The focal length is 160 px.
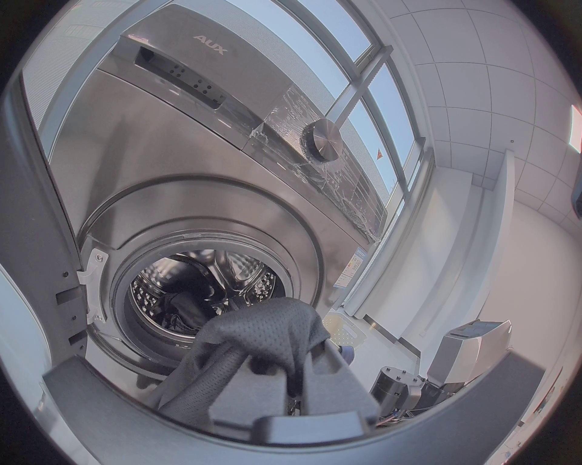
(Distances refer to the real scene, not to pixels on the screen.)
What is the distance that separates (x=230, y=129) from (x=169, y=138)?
63 millimetres

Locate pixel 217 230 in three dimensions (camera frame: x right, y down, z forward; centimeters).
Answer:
(-9.2, -0.2, 18.7)

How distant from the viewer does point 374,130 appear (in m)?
1.284

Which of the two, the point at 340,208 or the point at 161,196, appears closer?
the point at 161,196

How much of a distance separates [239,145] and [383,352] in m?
2.158

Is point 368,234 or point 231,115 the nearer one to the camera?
point 231,115

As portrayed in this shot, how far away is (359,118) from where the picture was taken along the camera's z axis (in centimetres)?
114.7

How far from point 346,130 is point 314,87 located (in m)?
0.425

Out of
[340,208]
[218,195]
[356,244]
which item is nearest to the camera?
[218,195]

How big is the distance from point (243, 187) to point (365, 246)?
0.314 meters

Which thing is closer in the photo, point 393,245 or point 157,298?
point 157,298

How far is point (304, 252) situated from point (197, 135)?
0.233 m

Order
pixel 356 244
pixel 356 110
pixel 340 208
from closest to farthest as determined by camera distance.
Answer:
pixel 340 208, pixel 356 244, pixel 356 110

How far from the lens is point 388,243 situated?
1.948 meters

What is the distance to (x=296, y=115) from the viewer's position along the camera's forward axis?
16.9 centimetres

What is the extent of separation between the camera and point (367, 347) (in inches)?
51.84

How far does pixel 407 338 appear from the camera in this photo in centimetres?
170.5

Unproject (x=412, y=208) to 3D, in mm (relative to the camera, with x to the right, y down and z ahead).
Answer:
(1725, -340, 1882)

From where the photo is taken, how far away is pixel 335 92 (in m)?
0.983

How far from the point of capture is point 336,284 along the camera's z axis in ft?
1.177

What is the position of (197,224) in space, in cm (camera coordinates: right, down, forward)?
(-11.2, -0.9, 17.2)

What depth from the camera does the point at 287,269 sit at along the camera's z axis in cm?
26.4

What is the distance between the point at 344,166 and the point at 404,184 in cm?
229.9
